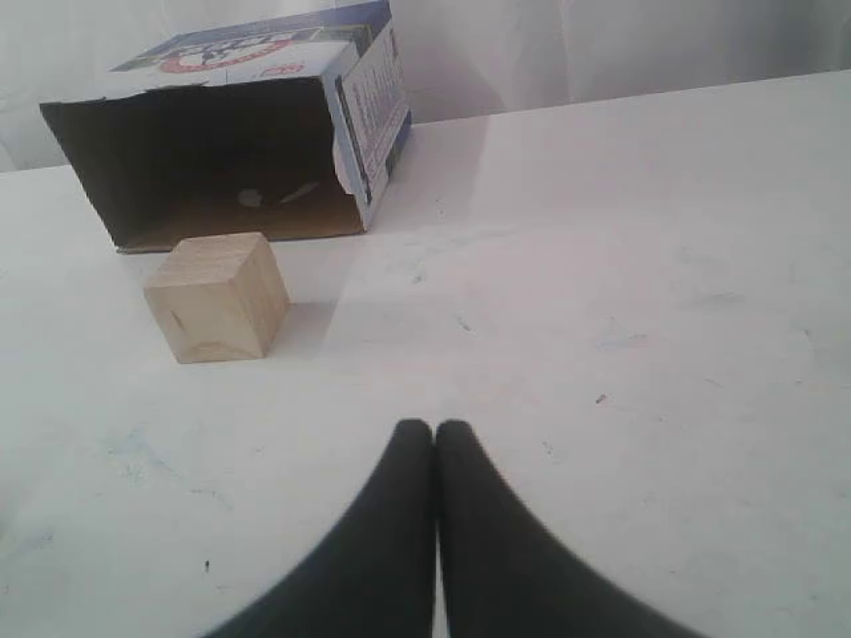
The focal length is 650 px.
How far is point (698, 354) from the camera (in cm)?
36.0
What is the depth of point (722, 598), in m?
0.258
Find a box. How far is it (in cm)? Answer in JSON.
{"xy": [247, 125], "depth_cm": 69.5}
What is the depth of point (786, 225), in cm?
44.1
